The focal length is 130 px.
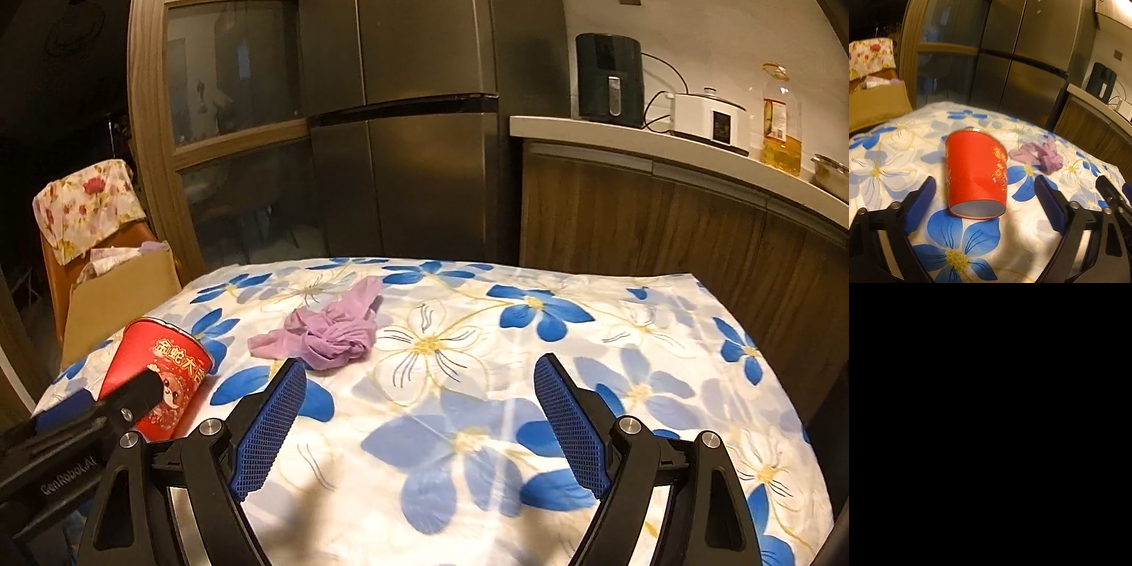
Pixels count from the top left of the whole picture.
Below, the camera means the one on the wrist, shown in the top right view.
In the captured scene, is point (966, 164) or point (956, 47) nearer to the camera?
point (966, 164)

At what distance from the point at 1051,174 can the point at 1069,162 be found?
9.0cm

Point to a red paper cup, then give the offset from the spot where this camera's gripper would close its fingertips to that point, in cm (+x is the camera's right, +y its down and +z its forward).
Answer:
(975, 174), offset (-0.6, -0.8, -1.8)

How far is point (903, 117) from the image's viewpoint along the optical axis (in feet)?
0.950

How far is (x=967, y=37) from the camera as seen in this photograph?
866 mm

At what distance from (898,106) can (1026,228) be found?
0.672 m

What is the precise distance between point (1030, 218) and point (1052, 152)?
0.123 m

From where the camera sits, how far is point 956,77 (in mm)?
1020

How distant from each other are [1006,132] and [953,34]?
3.231ft

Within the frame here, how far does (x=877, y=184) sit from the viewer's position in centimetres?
10.9

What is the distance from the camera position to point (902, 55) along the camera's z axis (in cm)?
59.3

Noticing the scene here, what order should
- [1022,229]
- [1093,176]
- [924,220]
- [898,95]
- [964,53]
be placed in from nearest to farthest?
[924,220], [1022,229], [1093,176], [898,95], [964,53]

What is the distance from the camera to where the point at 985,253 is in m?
0.094

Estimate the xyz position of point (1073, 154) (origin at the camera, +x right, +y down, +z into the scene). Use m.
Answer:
(0.216, 0.033, 0.304)

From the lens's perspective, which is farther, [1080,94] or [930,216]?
[1080,94]

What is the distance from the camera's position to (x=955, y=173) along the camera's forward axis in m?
0.117

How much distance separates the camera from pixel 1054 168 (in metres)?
0.203

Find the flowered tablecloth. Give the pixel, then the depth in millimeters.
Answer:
[876,170], 122 millimeters

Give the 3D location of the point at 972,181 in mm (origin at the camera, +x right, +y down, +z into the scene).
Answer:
(-15, 33, 106)
